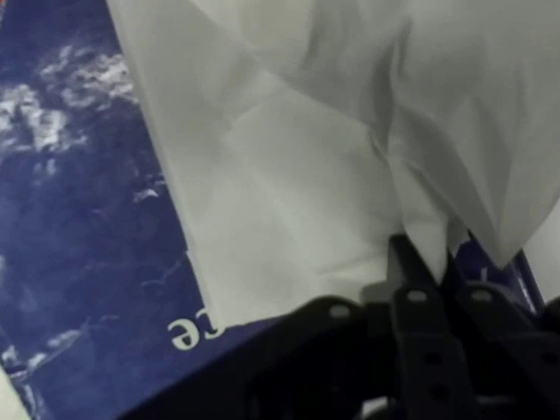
Going straight from the cover seen at (74, 232) to the surface at (445, 243) covers 11.6 centimetres.
The straight-line distance between the surface at (221, 390) and the surface at (550, 218) is 18.6 centimetres.
The range from the camera to the cover seen at (74, 232) is 18.2 centimetres.
The surface at (406, 144) has a depth from the camera of 14.9 centimetres.
The camera is separated from the surface at (200, 383) by 9.8 centimetres.
Depth-wise, of the surface at (445, 243) and the surface at (132, 32), the nearer is the surface at (445, 243).
